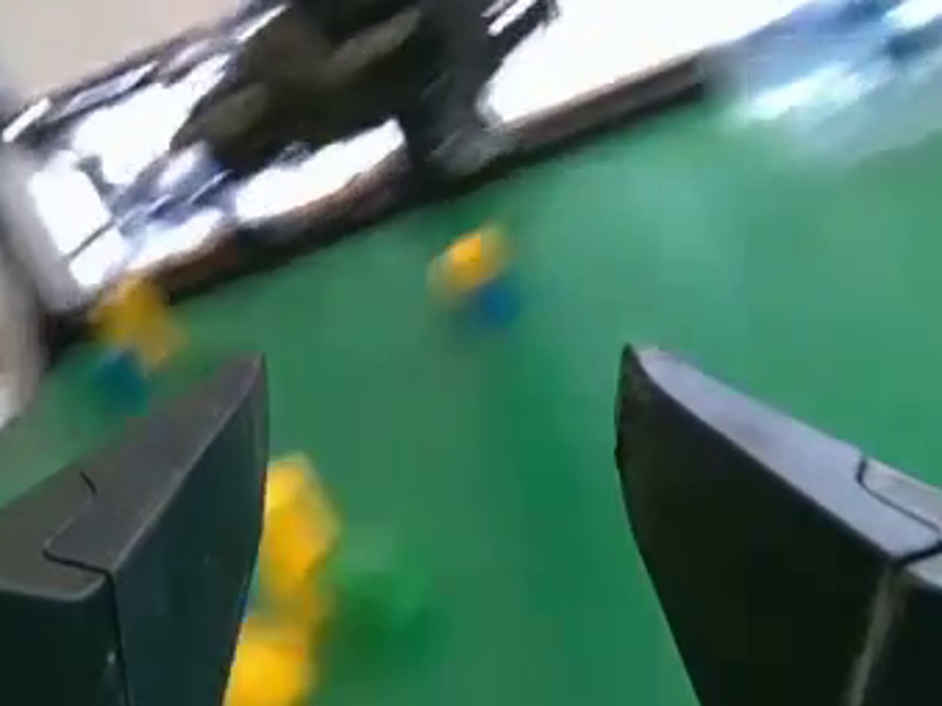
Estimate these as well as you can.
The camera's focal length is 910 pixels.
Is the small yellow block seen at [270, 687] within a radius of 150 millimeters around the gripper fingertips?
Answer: No
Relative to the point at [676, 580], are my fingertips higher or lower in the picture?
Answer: Higher
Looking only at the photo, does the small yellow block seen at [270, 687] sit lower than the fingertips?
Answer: Yes
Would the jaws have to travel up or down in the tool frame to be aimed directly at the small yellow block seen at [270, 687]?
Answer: Down
